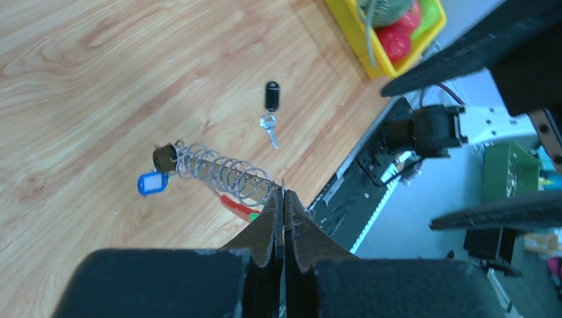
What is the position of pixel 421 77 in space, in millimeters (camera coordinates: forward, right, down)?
(155, 74, -46)

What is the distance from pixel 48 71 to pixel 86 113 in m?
0.055

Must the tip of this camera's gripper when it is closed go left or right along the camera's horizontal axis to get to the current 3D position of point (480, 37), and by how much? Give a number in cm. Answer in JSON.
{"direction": "right", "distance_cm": 9.6}

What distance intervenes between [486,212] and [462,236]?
68.7cm

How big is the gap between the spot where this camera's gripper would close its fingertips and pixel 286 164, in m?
0.306

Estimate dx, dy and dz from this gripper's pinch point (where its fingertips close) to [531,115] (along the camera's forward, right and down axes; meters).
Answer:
(0.015, 0.144, -0.044)

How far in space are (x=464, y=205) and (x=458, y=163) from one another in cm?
10.8

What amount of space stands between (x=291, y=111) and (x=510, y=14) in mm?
346

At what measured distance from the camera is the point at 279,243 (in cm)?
8.5

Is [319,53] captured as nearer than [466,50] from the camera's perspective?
No

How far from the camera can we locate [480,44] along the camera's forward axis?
139 millimetres

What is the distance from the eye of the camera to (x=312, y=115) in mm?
487

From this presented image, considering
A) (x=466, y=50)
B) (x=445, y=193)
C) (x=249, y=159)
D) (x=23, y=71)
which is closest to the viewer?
(x=466, y=50)

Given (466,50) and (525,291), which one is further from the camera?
(525,291)

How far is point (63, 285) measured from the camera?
0.987 ft

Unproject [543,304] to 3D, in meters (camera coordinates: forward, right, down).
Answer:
(3.031, 2.745, 1.521)

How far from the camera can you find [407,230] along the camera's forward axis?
0.598 metres

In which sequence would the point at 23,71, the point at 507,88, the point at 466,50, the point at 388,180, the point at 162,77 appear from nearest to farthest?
the point at 466,50
the point at 507,88
the point at 23,71
the point at 162,77
the point at 388,180

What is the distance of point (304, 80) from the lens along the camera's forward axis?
1.581 ft

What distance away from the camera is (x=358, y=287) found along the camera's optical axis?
0.032 m

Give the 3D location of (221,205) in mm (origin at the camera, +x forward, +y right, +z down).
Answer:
(396, -89, 61)

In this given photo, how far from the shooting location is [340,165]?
0.515m

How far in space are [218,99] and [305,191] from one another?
0.198 meters

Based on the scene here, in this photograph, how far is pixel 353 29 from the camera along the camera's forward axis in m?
0.511

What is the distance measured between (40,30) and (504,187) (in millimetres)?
950

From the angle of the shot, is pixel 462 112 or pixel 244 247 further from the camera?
pixel 462 112

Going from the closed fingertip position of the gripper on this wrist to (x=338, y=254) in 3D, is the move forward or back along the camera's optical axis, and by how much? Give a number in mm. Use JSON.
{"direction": "back", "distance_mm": 73}
